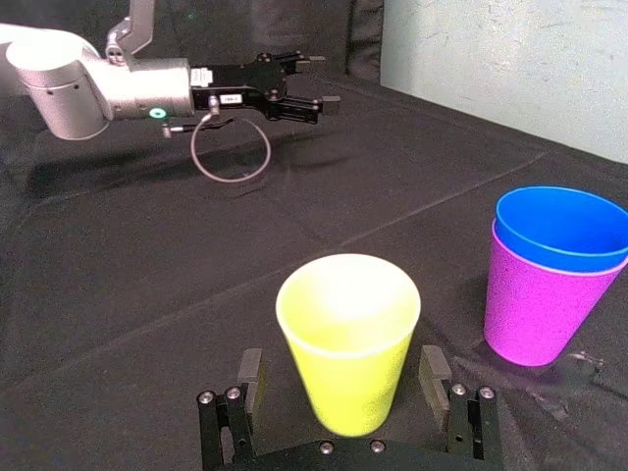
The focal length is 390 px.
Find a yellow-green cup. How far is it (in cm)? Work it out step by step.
Pixel: (349, 306)
Edge pixels: (315, 413), (364, 255)
Apparent size = sqrt((364 - 315)^2 + (413 - 255)^2) = 165 px
Actual size ≈ 8.9 cm
Distance from the camera = focal length * actual size / apparent size = 390 * 8.9 / 165 = 21.0 cm
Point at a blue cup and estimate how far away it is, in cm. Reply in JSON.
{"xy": [567, 230], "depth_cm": 22.3}
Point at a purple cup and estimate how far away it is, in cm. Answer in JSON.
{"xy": [537, 303], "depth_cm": 19.3}
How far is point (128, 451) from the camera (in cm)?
20.6
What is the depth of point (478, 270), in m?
0.301
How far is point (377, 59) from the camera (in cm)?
88.4
